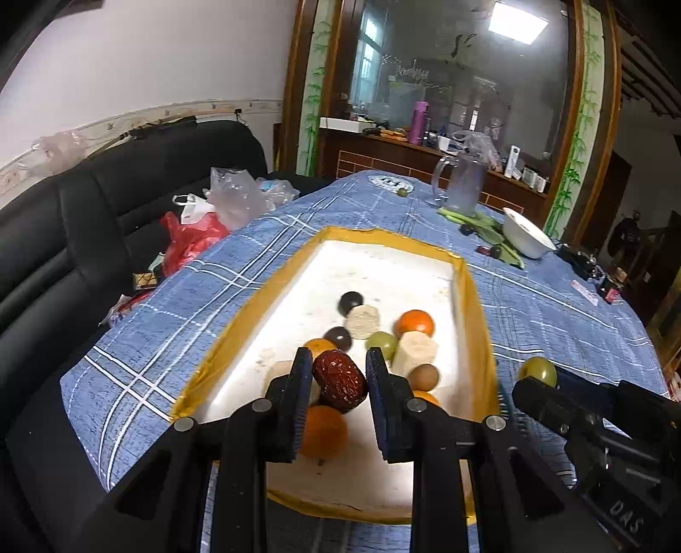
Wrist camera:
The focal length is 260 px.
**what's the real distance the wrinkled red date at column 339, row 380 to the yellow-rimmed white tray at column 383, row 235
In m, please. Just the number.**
0.245

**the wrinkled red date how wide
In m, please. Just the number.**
0.021

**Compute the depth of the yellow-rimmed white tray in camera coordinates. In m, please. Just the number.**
0.325

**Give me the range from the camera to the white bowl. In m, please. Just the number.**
0.411

